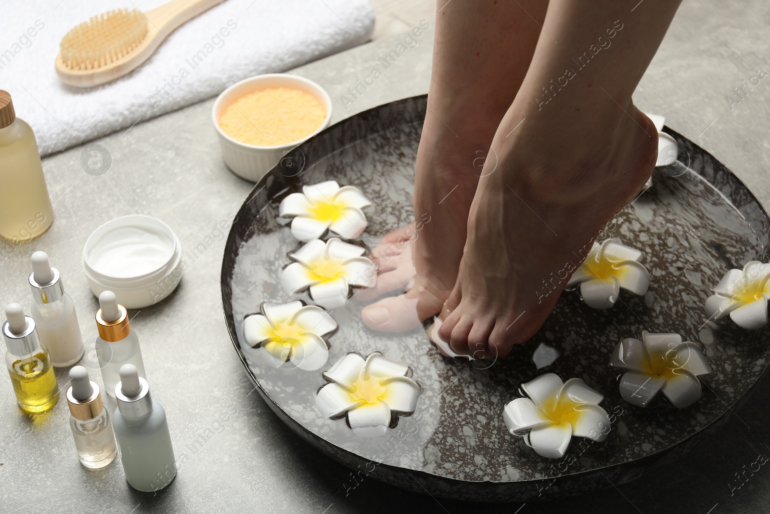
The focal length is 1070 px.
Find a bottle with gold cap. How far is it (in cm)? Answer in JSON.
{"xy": [115, 341], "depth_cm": 70.7}
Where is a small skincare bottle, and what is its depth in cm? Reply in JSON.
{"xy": [142, 435], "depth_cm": 67.9}
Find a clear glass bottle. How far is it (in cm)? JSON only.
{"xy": [54, 313], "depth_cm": 75.6}
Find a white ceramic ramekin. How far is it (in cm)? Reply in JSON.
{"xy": [252, 153], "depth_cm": 90.0}
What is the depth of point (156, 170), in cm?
94.2
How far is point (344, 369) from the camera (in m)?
0.73
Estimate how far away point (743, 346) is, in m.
0.75
